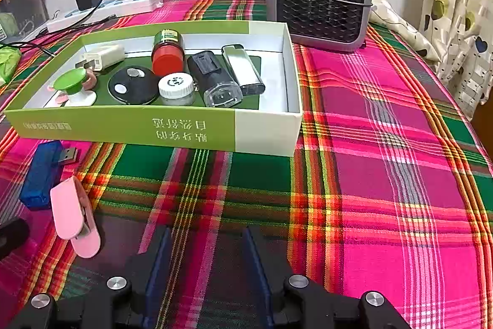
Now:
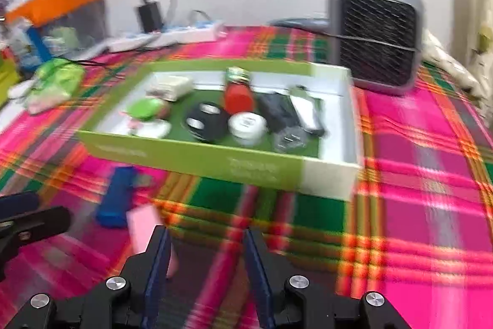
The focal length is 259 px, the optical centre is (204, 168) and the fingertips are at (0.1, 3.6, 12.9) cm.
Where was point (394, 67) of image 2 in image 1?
[340, 23]
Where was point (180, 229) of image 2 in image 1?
[106, 202]
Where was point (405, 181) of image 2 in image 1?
[357, 135]
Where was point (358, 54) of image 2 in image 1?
[300, 10]
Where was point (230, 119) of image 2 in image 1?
[159, 82]
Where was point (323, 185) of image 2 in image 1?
[260, 139]
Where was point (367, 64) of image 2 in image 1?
[311, 20]
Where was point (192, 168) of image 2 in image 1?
[117, 136]
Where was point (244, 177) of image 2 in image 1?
[172, 139]
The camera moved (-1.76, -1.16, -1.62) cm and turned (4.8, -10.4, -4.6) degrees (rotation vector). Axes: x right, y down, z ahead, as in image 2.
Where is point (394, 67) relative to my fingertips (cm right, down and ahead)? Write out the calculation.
In image 1: (340, 23)
Lens distortion: too large to triangulate
Depth by eye ≈ 20.9 cm
Right of the camera ≈ 20.6 cm
Down from the camera ≈ -10.9 cm
From the fingertips = (right, down, depth) - fingertips = (20.6, -10.9, 20.9) - (0.1, 3.6, 12.9) = (20.5, -14.5, 8.0) cm
Is that point where the fingertips would close? no
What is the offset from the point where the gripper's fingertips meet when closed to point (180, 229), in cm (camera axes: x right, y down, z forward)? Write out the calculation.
In image 1: (106, 202)
Lens distortion: too large to triangulate
Depth by eye ≈ 17.1 cm
Right of the camera = (x - centre x) * depth / focal length = (180 - 204) * 17.1 / 259 = -1.6 cm
Down from the camera = (y - centre y) * depth / focal length = (229 - 168) * 17.1 / 259 = 4.0 cm
From the fingertips = (right, down, depth) - fingertips = (-1.6, 4.0, 17.1) - (0.1, 3.6, 12.9) = (-1.7, 0.4, 4.2) cm
Is that point where the fingertips would close? no
